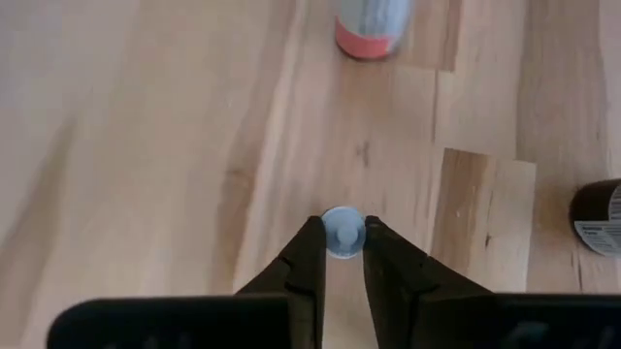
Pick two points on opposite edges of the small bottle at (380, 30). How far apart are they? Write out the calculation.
True size ≈ 3.2 cm
Endpoints: (336, 30), (405, 30)
Apparent size = 405 - 336 = 69 px
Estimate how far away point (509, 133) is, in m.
0.152
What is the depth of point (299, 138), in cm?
15.7
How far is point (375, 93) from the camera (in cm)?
15.9
